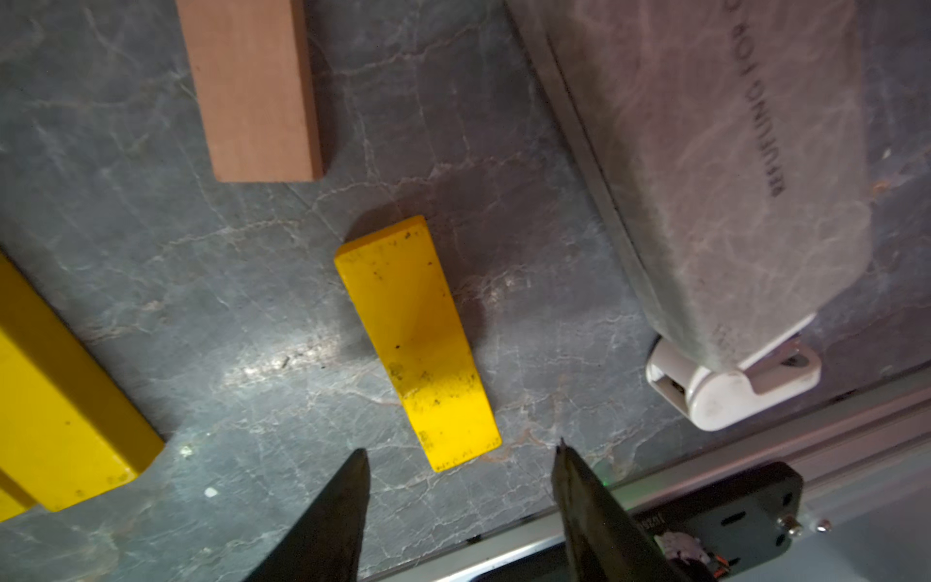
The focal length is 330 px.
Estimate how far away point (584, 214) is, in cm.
12.4
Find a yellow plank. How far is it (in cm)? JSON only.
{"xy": [389, 267], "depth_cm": 10.1}
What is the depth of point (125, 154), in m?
0.095
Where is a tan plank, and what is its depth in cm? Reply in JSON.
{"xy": [244, 37], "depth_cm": 7.9}
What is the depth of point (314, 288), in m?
0.114
